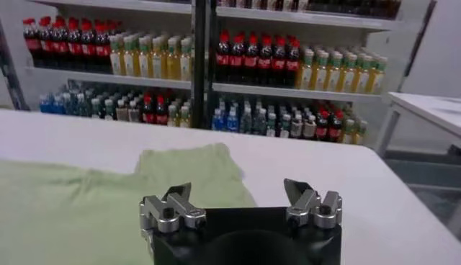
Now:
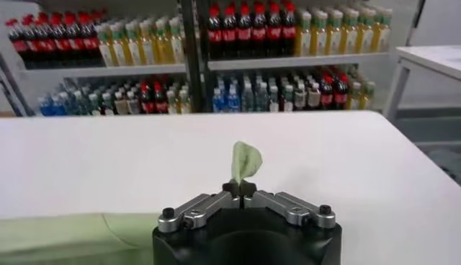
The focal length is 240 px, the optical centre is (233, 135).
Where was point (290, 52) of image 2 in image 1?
[291, 84]
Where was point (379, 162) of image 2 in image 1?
[368, 194]
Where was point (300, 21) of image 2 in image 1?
[303, 57]
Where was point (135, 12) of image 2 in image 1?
[149, 28]
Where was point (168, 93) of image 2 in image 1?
[170, 107]
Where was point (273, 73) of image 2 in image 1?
[273, 101]
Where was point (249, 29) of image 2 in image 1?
[255, 58]
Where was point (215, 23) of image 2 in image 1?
[223, 48]
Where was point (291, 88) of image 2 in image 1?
[288, 117]
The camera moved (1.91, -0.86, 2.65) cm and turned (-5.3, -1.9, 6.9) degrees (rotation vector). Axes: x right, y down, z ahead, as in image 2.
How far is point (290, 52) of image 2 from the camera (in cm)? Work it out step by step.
In image 1: (291, 84)
Lens distortion: small
Corrected for the turn = (291, 84) rotated by (5.3, 1.9, -6.9) degrees = (293, 52)
Shift in x = 293 − 290 = 3 px, too small to triangulate
Estimated depth ≈ 117.7 cm
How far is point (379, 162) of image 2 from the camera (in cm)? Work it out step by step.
In image 1: (368, 194)
Lens distortion: small
Corrected for the turn = (368, 194) rotated by (5.3, 1.9, -6.9) degrees = (381, 155)
Shift in y = 155 − 162 = -7 px, too small to triangulate
Estimated depth ≈ 35.5 cm
